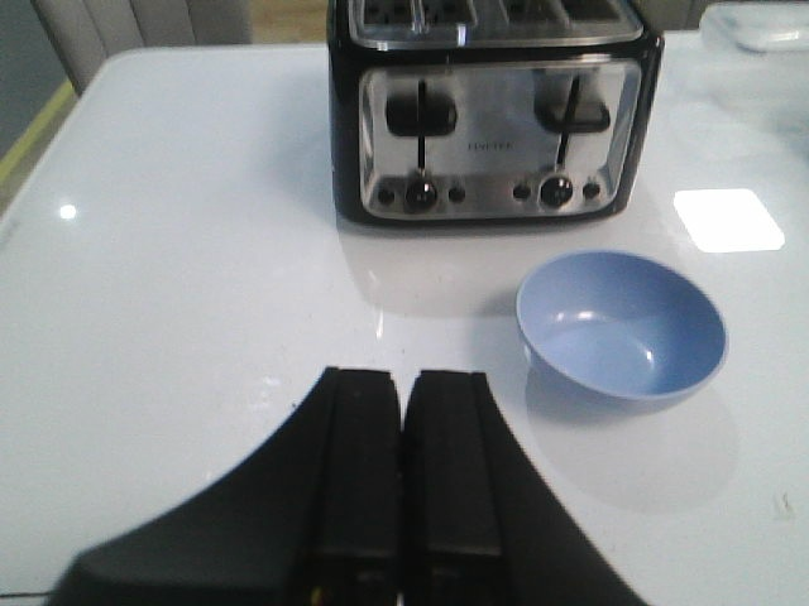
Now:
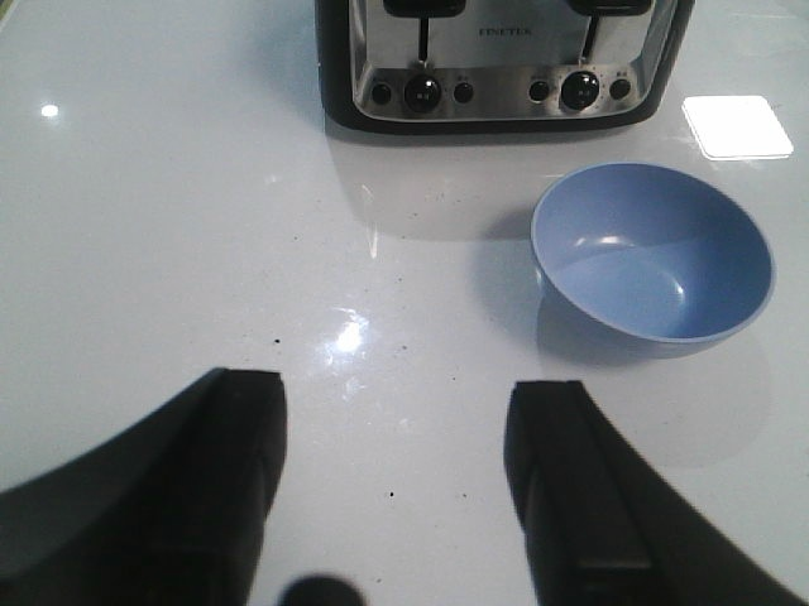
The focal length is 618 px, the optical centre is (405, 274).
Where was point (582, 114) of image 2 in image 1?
[559, 211]
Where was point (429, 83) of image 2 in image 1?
[426, 188]
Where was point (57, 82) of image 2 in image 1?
[104, 189]
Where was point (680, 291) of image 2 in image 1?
[650, 358]
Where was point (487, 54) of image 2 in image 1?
[475, 162]
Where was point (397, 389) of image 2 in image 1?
hidden
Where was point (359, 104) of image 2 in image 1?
[367, 204]
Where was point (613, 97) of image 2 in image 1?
[586, 197]
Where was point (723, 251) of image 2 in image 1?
[684, 324]
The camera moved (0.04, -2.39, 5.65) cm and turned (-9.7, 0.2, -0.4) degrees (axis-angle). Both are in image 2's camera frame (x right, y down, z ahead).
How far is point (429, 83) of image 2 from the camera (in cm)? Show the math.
Match in image 1: (426, 188)
Lens distortion: small
With the camera's turn undone = (426, 188) rotated by (9.7, -0.2, 0.4) degrees = (426, 78)
Shift in y = 78 - 83 = -5 px, too small to triangulate
Depth: about 44.7 cm
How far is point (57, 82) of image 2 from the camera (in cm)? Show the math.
Match in image 1: (104, 189)
Lens distortion: small
With the camera's turn undone = (104, 189) rotated by (9.7, -0.2, 0.4) degrees = (90, 76)
Shift in x = 90 - 57 = 33 px
Pixels from centre = 90 - 405 = -315 px
Depth = (focal length * move right - pixels from centre * move ahead) / shift = (618 * 0.04 - (-315) * 5.65) / 33 = (24.72 - (-1779.75)) / 33 = 1804.47 / 33 = 54.7 cm
